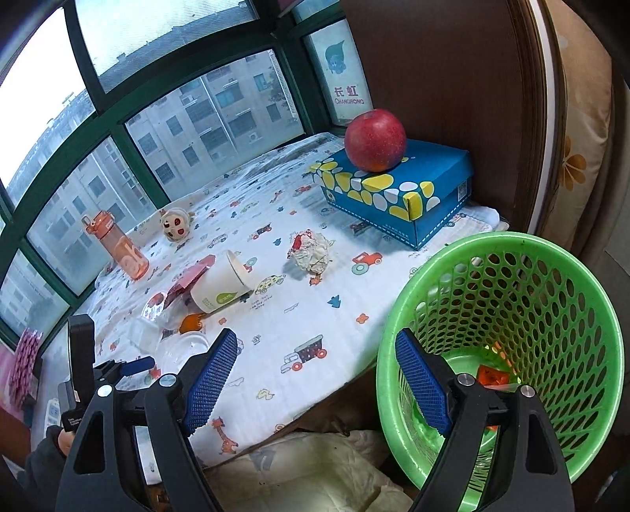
- Need the farther of pixel x=290, y=450 and pixel x=442, y=255 from the camera.
Options: pixel x=290, y=450 | pixel x=442, y=255
- pixel x=290, y=450
- Estimate depth: the green basket at x=512, y=315.
Options: 49.9 cm | 6.5 cm | 12.8 cm | 25.3 cm
- 25.3 cm
- Give the depth of pixel x=145, y=254 relative to the camera.
Options: 63.1 cm | 16.5 cm | 123.4 cm | 32.3 cm
- 63.1 cm
